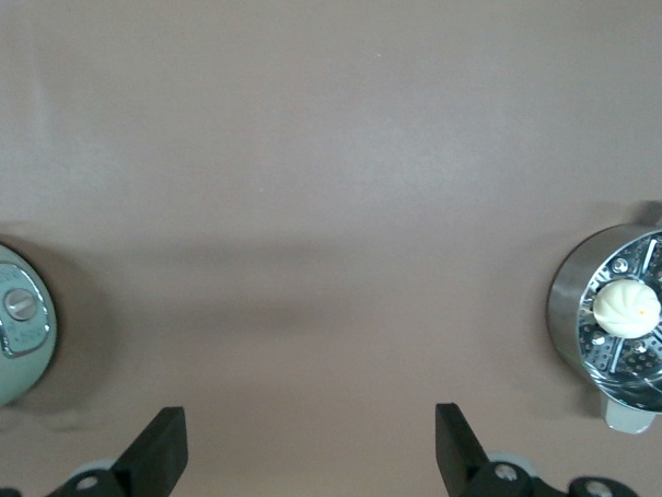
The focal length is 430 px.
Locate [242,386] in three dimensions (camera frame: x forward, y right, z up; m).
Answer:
(0.610, -0.128, -0.200)

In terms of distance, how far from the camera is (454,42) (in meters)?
0.54

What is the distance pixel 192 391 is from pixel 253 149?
0.36 m

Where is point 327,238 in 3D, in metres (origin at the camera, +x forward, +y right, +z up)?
(0.579, -0.004, 0.014)

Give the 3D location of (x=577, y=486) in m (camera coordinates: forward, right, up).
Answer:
(0.095, 0.057, -0.055)

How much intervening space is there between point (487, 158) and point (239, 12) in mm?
373

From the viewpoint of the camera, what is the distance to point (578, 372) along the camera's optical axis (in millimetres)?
538

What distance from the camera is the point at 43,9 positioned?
56.0 centimetres

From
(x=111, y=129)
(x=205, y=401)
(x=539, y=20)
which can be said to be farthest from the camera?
(x=205, y=401)

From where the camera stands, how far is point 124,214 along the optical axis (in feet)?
1.93

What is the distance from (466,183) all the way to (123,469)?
52.7 centimetres

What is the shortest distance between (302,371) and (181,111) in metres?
0.39

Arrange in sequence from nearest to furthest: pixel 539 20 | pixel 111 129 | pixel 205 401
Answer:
pixel 539 20, pixel 111 129, pixel 205 401

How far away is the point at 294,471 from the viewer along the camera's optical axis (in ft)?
2.04

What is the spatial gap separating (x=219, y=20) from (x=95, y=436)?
0.62 meters

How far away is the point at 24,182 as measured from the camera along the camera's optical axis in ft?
1.93

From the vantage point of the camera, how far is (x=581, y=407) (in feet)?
1.94

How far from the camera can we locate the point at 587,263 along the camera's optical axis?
0.52m

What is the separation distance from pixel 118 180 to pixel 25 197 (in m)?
0.14

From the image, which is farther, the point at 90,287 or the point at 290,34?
the point at 90,287

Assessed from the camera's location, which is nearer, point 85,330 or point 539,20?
point 539,20

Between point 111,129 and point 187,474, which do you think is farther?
point 187,474

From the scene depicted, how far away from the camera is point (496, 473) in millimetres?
104
